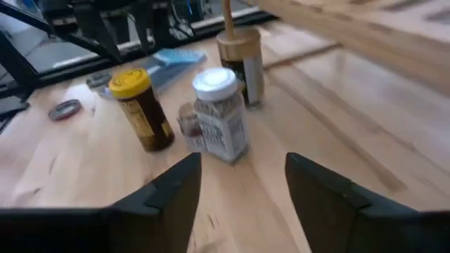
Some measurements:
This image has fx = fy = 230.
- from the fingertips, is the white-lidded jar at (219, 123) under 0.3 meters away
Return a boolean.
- true
